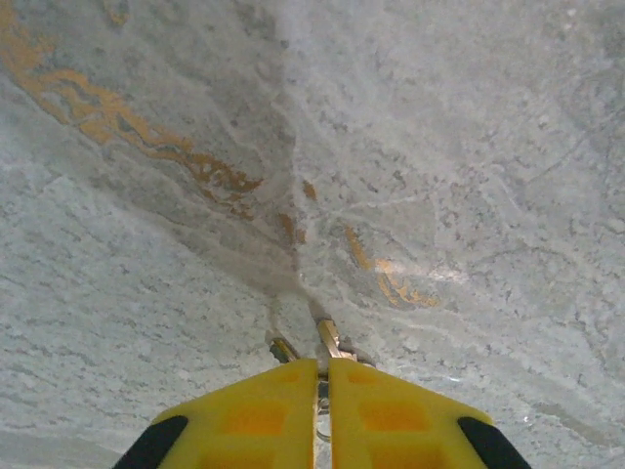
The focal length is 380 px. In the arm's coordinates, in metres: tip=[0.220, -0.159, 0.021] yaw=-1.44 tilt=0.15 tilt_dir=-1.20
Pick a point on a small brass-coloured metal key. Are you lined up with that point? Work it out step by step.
Small brass-coloured metal key: at (327, 336)
Going straight down, the gripper lands at: (313, 353)
Gap right in the picture ~ 0.004 m
Gap up in the picture ~ 0.006 m
Picture right, in the arm's axes = (cos(yaw), sin(yaw)) = (cos(-1.44), sin(-1.44)) = (0.130, -0.991)
Picture up, in the arm's axes = (-sin(yaw), cos(yaw)) = (0.991, 0.130)
Move = gap right * picture right + gap up * picture up = 0.004 * (0.130, -0.991) + 0.006 * (0.991, 0.130) = (0.006, -0.003) m
New position = tip + move = (0.220, -0.159) + (0.006, -0.003) = (0.226, -0.162) m
Distance to move = sqrt(0.006**2 + (-0.003)**2) = 0.007 m
Lined up (within 0.02 m)? 0.007 < 0.02, so yes
